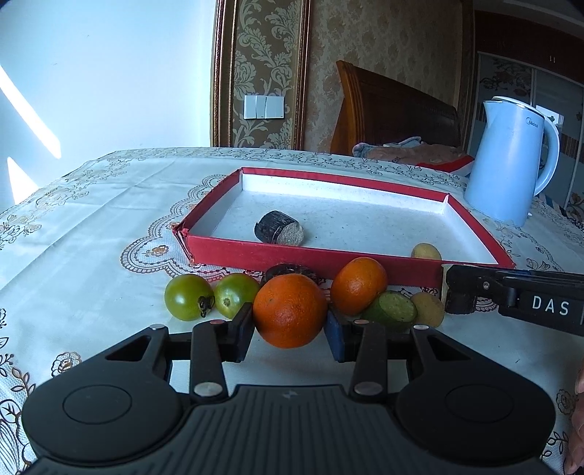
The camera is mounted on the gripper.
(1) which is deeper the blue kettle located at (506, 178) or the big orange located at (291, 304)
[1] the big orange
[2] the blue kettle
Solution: 2
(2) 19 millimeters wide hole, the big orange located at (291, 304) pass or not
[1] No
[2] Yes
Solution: 1
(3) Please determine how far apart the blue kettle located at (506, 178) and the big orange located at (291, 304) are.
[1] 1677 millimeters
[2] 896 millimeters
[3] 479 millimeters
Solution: 3
